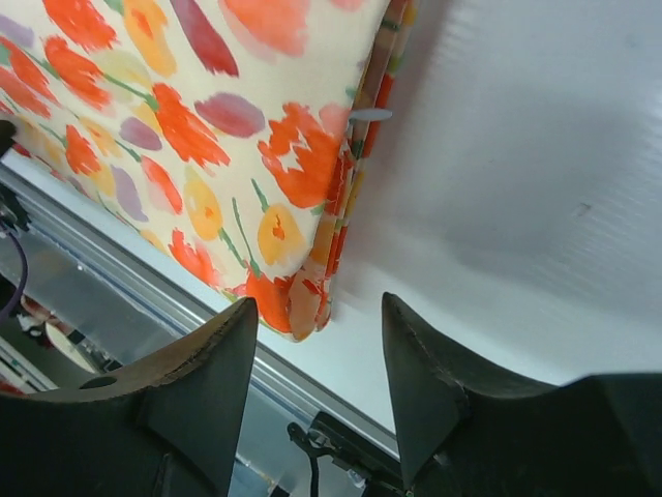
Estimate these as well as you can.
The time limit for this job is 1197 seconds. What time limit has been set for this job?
The time limit is 1197 seconds.
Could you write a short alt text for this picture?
A robot gripper reaches toward a folded piece of floral cloth on a pale table.
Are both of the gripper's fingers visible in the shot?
Yes, both are visible.
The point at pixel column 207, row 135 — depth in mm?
154 millimeters, roughly.
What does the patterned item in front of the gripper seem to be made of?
Fabric
